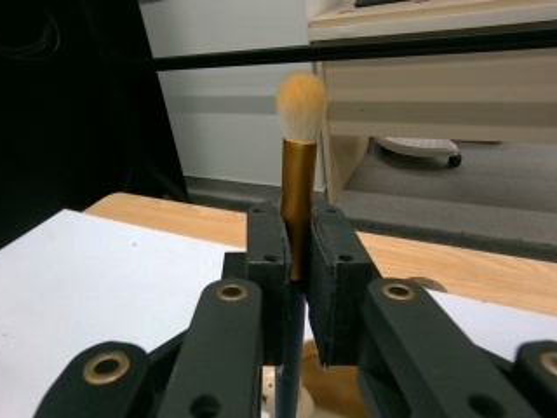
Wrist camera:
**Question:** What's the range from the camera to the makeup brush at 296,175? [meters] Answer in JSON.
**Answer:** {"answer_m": 0.094}

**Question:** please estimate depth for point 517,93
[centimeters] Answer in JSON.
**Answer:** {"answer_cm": 115.1}

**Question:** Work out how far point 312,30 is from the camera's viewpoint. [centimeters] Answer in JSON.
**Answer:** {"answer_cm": 126.7}

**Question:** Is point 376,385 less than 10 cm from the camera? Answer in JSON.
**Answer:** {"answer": true}

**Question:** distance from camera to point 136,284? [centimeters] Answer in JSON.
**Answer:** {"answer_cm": 42.0}

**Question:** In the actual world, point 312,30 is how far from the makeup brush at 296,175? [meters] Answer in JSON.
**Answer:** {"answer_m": 1.316}

